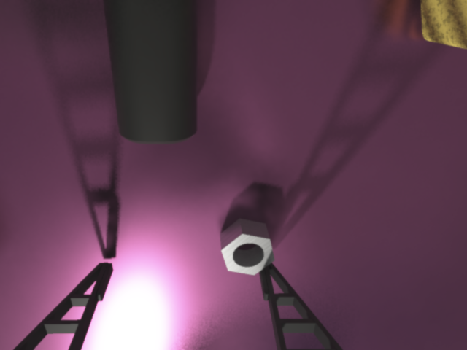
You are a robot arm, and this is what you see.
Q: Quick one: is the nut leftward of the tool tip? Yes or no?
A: no
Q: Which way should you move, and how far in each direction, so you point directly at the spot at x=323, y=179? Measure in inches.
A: right 2.1; up 1.5
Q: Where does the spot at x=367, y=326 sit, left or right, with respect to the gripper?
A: right
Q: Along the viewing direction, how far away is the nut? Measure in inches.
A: 5.5
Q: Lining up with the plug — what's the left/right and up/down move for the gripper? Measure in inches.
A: left 0.2; up 3.3
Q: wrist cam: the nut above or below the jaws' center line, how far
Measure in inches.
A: up 0.2
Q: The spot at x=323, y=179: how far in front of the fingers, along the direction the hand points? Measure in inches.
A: 0.2
